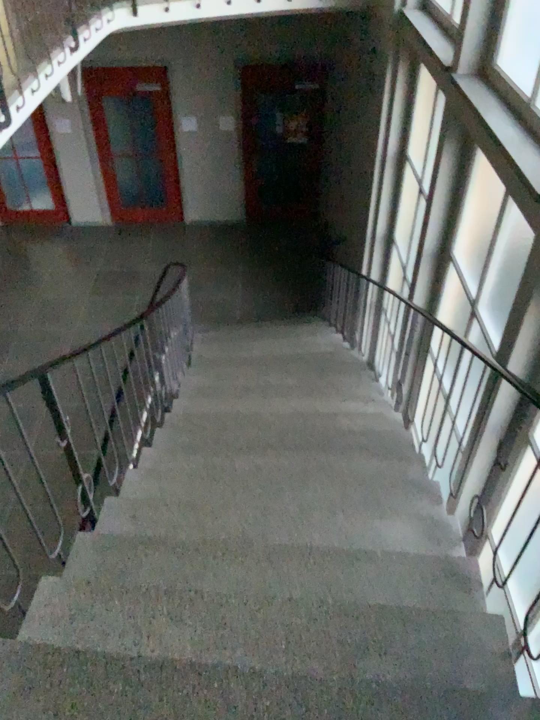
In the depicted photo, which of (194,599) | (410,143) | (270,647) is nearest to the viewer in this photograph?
(270,647)

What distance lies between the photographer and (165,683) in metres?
1.71

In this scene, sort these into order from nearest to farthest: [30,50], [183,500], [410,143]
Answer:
[183,500] → [30,50] → [410,143]

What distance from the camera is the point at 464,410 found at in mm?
3975

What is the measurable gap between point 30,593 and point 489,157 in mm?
2649

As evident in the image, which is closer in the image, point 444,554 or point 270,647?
point 270,647

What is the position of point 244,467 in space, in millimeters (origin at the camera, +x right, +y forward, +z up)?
(-130, 3244, -617)

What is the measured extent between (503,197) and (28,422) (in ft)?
8.38

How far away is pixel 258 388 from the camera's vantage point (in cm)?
465

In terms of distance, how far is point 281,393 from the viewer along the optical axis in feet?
14.8

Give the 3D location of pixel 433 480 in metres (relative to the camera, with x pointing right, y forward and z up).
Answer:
(0.89, 3.26, -0.70)

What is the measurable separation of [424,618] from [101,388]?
1683 millimetres

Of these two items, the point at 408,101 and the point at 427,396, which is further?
the point at 408,101

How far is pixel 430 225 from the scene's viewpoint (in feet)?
14.0

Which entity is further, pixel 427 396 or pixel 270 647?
pixel 427 396

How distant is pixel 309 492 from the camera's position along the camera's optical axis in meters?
2.96

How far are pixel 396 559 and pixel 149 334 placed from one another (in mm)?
2140

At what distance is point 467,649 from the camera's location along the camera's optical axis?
6.27ft

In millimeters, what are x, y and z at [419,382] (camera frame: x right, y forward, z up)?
(1173, 4699, -236)

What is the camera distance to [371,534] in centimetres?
258

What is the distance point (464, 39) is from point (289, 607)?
3289 mm

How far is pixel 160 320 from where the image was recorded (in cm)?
422

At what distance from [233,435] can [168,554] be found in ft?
4.50
